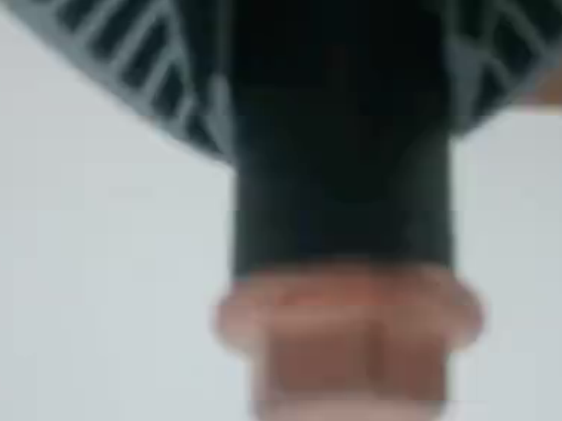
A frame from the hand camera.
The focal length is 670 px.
Where in the image can you see the black sleeve?
Answer: <343, 123>
